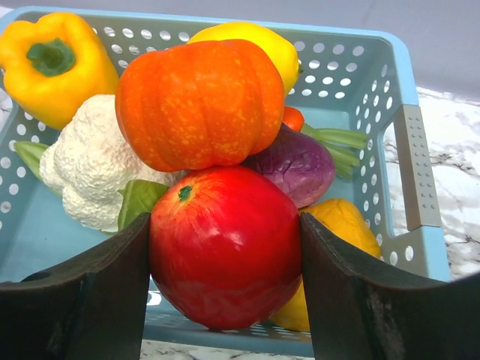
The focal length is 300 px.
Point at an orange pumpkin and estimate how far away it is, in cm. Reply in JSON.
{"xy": [199, 105], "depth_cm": 11.2}
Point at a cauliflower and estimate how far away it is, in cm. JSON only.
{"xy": [91, 163], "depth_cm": 16.5}
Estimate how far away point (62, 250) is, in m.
0.23
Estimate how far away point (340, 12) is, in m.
0.26
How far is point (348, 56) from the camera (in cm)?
22.3
